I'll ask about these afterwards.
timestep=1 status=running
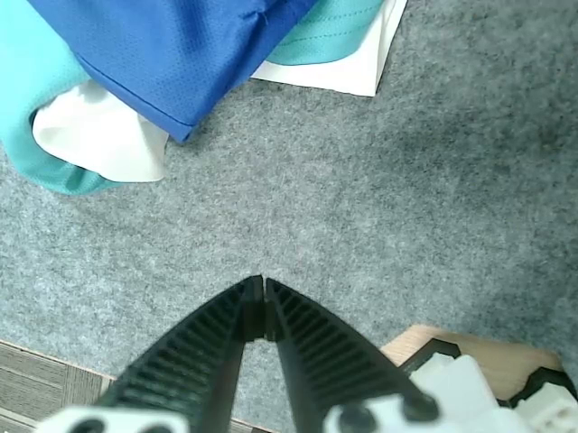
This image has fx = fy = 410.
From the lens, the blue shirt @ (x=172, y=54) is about fourteen centimetres away.
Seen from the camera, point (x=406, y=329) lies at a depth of twenty-two centimetres.
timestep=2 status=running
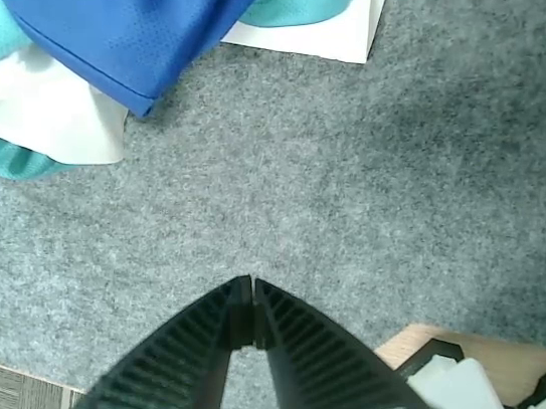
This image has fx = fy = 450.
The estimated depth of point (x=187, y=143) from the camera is twenty-two centimetres.
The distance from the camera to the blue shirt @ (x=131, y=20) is thirteen centimetres.
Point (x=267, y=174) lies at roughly twenty-one centimetres from the camera.
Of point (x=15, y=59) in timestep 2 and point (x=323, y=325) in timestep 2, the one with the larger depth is point (x=15, y=59) in timestep 2.
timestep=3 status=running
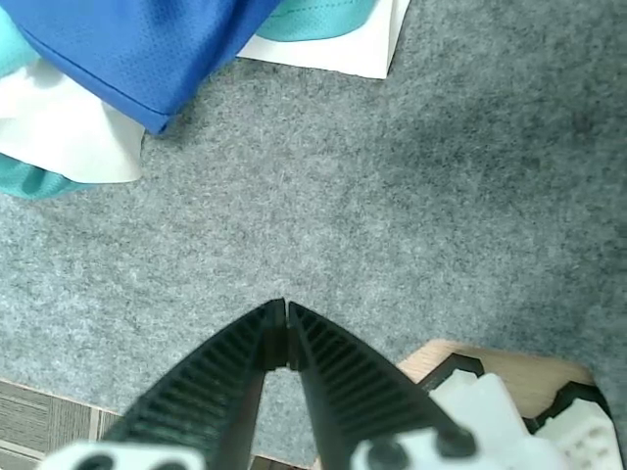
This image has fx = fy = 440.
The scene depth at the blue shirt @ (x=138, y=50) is thirteen centimetres.
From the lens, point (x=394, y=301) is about twenty-one centimetres away.
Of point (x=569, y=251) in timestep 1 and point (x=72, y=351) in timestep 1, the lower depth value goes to point (x=569, y=251) in timestep 1.
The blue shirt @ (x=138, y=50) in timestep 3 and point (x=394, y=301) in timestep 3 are fifteen centimetres apart.
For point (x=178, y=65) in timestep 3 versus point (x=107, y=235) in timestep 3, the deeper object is point (x=107, y=235) in timestep 3.
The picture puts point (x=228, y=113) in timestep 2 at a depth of twenty-one centimetres.
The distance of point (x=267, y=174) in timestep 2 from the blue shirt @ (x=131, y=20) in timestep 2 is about ten centimetres.
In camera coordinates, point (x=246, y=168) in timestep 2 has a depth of twenty-one centimetres.
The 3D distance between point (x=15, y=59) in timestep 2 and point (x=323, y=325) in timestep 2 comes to thirteen centimetres.
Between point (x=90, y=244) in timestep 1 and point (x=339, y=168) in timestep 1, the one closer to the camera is point (x=339, y=168) in timestep 1.
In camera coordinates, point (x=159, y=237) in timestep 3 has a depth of twenty-two centimetres.
